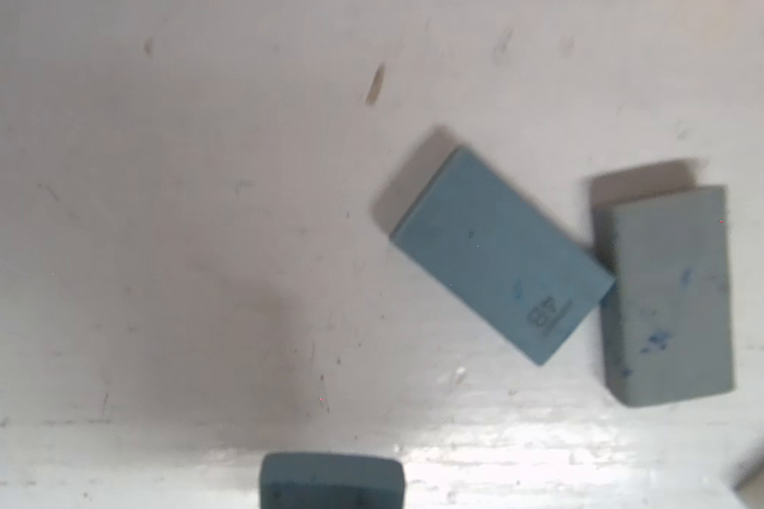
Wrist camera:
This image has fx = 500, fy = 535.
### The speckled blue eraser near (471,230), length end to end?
About 4.4 cm.

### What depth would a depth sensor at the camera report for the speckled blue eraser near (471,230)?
About 10.7 cm.

